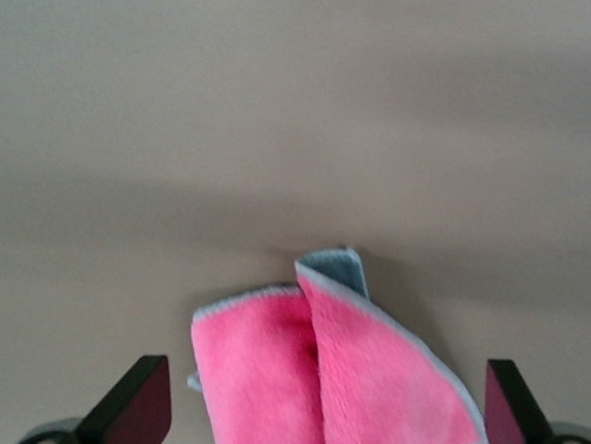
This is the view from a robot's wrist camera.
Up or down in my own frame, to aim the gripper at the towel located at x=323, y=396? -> Move down.
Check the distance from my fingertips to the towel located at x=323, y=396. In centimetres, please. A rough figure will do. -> I estimate 8cm.
